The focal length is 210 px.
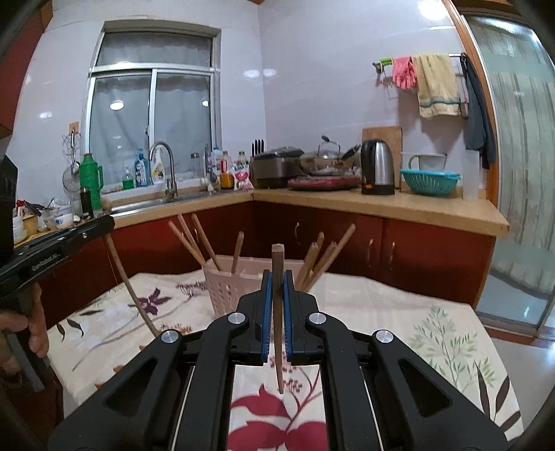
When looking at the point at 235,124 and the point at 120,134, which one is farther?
the point at 235,124

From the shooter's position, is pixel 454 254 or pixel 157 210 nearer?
pixel 454 254

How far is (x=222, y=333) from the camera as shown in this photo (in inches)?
2.62

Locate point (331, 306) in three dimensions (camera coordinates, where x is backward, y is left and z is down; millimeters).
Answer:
(-457, -122, 193)

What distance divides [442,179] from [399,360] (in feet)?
2.903

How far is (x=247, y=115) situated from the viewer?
1.662 metres

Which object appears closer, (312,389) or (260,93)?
(312,389)

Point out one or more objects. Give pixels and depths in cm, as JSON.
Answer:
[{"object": "kettle", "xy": [377, 167], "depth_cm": 75.1}, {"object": "table", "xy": [434, 333], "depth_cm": 29.7}, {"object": "pink perforated utensil basket", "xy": [225, 288], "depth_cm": 35.0}]

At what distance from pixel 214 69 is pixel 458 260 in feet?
6.833

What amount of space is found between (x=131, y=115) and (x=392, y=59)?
1817 millimetres

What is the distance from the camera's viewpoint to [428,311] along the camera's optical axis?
367 mm

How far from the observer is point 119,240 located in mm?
717

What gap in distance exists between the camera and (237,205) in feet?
3.608

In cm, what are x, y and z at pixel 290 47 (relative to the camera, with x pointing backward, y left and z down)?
(-134.8, -10.2, -148.6)

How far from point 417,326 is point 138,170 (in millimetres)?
1583

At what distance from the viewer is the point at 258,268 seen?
1.275 ft

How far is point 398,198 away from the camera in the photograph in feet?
2.319

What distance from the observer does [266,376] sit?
278 millimetres
